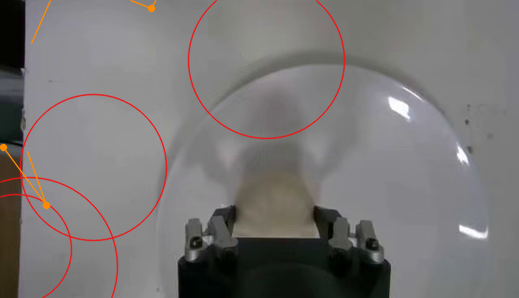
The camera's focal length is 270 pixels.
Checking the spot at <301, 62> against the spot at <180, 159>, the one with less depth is the spot at <180, 159>.
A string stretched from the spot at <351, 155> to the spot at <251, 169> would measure ten centimetres.
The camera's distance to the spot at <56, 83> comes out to twenty-five centimetres.
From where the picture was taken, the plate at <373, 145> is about twenty-seven centimetres away.
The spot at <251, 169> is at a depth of twenty-six centimetres.
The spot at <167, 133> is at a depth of twenty-six centimetres.
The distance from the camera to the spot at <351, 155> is twenty-seven centimetres.
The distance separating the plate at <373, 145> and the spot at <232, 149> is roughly fourteen centimetres.
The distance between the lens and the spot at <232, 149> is twenty-five centimetres.
